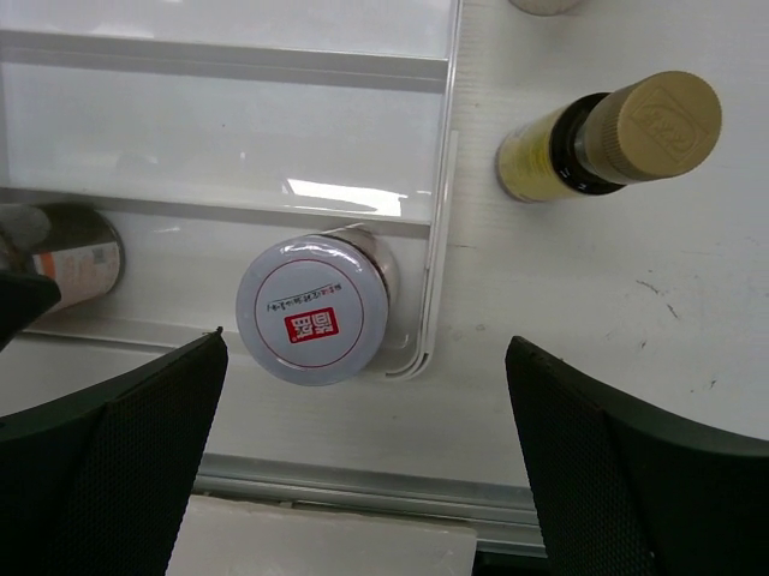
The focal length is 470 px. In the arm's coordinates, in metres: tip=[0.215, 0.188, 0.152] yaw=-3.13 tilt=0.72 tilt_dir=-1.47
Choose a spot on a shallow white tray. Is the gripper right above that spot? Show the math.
Shallow white tray: at (228, 129)
Spot straight below the gripper: (376, 321)
Offset right in the picture ≈ -0.095 m
Offset up in the picture ≈ 0.090 m
Picture right, in the arm's axes = (cos(yaw), sin(yaw)) = (cos(-3.13), sin(-3.13)) = (-1.000, -0.012)
Picture up, in the arm's axes = (-sin(yaw), cos(yaw)) = (0.012, -1.000)
Move = offset right × picture right + offset up × picture up = -0.095 × (-1.000, -0.012) + 0.090 × (0.012, -1.000) = (0.096, -0.089) m
Target = tip + move = (0.215, 0.188) + (0.096, -0.089) = (0.311, 0.099) m
Length of the move = √(0.096² + (-0.089)²) = 0.131 m
Lined up (within 0.02 m)? 0.131 ≥ 0.02, so no
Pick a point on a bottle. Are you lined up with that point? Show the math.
Bottle: at (647, 131)
Spot straight below the gripper: (376, 321)
Offset right in the picture ≈ 0.078 m
Offset up in the picture ≈ 0.064 m
Picture right, in the arm's axes = (cos(yaw), sin(yaw)) = (cos(-3.13), sin(-3.13)) = (-1.000, -0.012)
Picture up, in the arm's axes = (-sin(yaw), cos(yaw)) = (0.012, -1.000)
Move = offset right × picture right + offset up × picture up = 0.078 × (-1.000, -0.012) + 0.064 × (0.012, -1.000) = (-0.077, -0.065) m
Target = tip + move = (0.215, 0.188) + (-0.077, -0.065) = (0.138, 0.123) m
Length of the move = √((-0.077)² + (-0.065)²) = 0.101 m
Lined up (within 0.02 m)? 0.101 ≥ 0.02, so no
